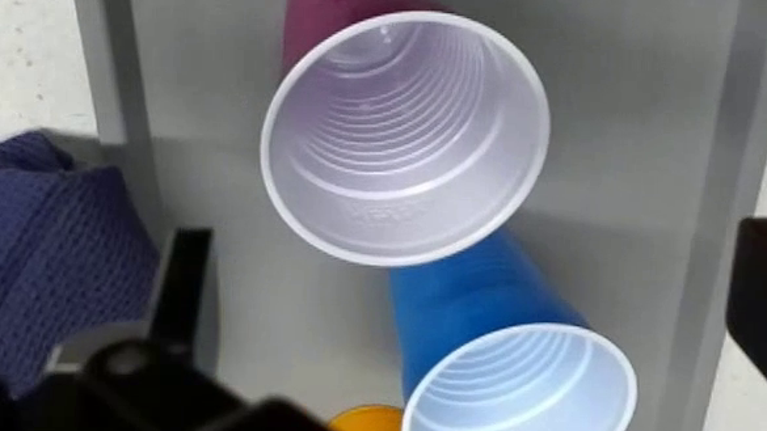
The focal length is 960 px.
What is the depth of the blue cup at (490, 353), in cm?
37.5
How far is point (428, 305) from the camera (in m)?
0.387
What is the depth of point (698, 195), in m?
0.476
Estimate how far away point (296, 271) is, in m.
0.475
